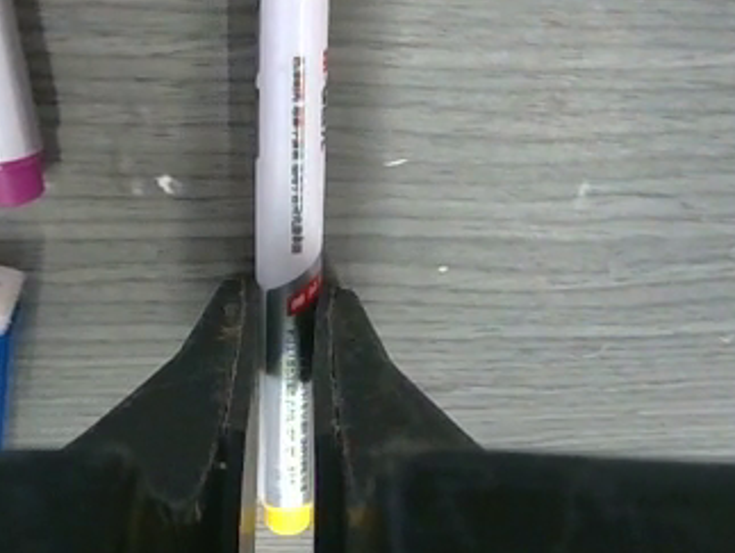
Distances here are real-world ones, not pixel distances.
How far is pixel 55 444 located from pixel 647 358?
0.360ft

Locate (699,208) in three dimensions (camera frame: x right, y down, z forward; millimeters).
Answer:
(57, -12, 157)

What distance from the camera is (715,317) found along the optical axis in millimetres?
170

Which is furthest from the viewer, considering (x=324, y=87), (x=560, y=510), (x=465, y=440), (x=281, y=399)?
(x=281, y=399)

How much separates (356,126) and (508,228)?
0.033 meters

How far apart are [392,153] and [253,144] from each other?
2.2 centimetres

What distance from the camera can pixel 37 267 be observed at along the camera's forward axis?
0.141 m

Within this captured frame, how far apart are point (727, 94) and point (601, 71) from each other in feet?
0.074

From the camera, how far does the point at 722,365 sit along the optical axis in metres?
0.176

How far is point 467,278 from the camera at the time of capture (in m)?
0.156

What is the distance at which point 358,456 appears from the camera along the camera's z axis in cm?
8.0

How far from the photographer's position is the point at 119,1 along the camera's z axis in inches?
4.80

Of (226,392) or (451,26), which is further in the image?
(451,26)

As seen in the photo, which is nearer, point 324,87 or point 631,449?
point 324,87

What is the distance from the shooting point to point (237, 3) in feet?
0.410

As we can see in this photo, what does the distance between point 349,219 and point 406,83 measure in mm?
24

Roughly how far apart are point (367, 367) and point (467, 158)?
0.170 feet

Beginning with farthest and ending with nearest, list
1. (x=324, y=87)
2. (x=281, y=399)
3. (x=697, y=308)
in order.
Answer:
(x=697, y=308), (x=281, y=399), (x=324, y=87)

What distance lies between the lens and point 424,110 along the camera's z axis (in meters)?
0.139

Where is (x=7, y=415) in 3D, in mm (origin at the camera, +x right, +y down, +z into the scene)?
(-63, 24, 154)

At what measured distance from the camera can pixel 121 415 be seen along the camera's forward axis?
0.088m

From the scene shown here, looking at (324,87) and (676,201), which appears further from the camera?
(676,201)

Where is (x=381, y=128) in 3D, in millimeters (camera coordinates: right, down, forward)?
(2, -23, 139)
